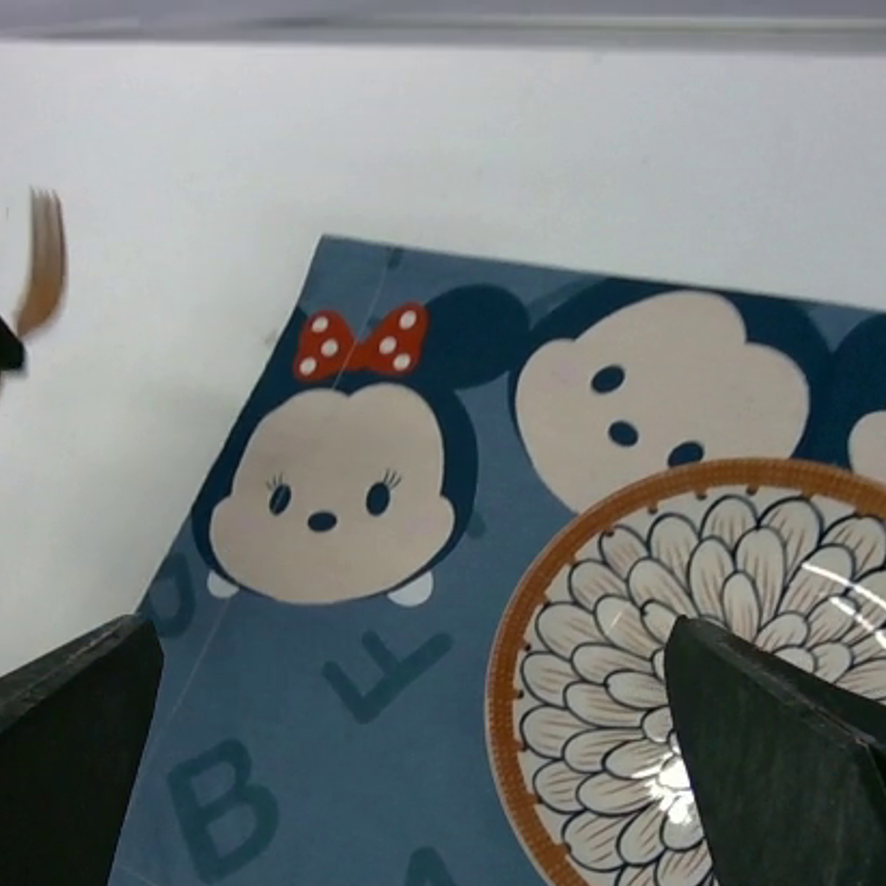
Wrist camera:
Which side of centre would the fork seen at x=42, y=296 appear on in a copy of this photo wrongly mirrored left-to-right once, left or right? Right.
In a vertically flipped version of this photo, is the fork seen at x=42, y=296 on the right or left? Left.
